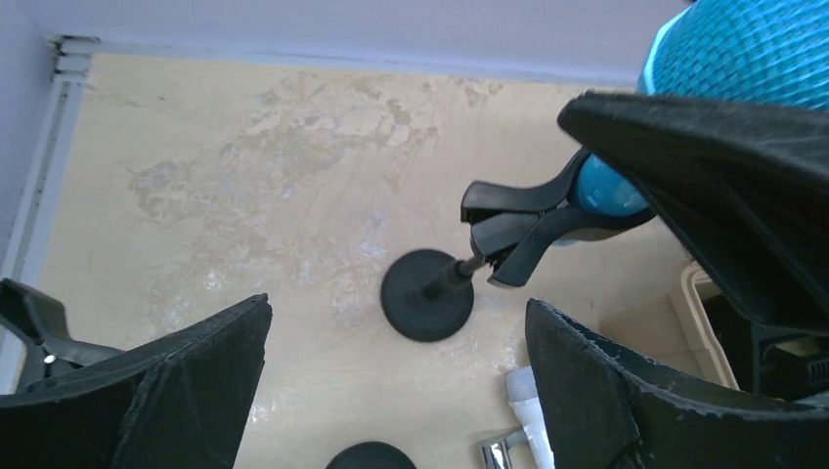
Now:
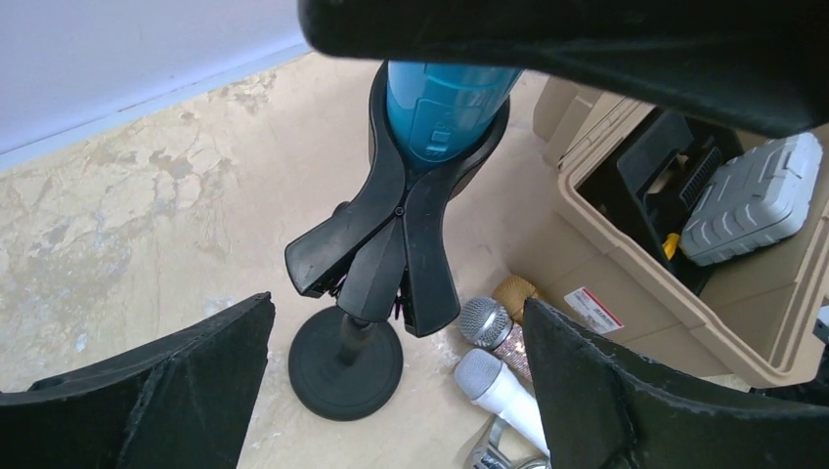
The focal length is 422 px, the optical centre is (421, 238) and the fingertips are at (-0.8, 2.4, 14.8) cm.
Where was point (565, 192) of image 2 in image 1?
[684, 283]
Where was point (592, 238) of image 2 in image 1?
[687, 331]
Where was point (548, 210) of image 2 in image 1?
[663, 293]
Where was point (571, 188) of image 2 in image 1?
[692, 282]
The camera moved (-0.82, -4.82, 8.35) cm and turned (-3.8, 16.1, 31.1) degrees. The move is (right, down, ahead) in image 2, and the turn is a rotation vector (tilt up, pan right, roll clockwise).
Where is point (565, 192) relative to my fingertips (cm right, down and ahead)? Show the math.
Match in image 1: (684, 283)
Lens distortion: small, but the shift is too small to rely on once the turn is undone
Depth by eye ≈ 34.3 cm
Right of the camera = (x - centre x) * depth / focal length = (565 - 421) * 34.3 / 422 = 11.7 cm
Down from the camera = (y - centre y) * depth / focal length = (192 - 238) * 34.3 / 422 = -3.7 cm
From the fingertips = (right, down, depth) - fingertips = (11.7, -3.7, 34.3) - (-0.8, 2.4, 14.8) = (12.5, -6.1, 19.5) cm
Between the fingers? no
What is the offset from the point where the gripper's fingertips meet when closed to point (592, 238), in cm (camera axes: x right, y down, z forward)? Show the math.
Match in image 1: (687, 331)
Lens distortion: small
Corrected for the turn = (687, 331) rotated by (3.8, -16.1, -31.1) degrees = (548, 191)
Disparity in y = 191 - 238 = -47 px
Pixels from centre = 191 - 238 = -47 px
Depth = (focal length * move down - pixels from centre * move ahead) / disparity = (422 * (-4.82) - (-47) * 8.35) / (-47) = (-2034.04 - (-392.45)) / (-47) = -1641.59 / (-47) = 34.9 cm
Right of the camera ≈ 14.3 cm
Down from the camera ≈ 0.1 cm
From the fingertips = (right, down, depth) - fingertips = (14.3, 0.1, 34.9) - (-0.8, 2.4, 14.8) = (15.1, -2.3, 20.1) cm
Between the fingers? no
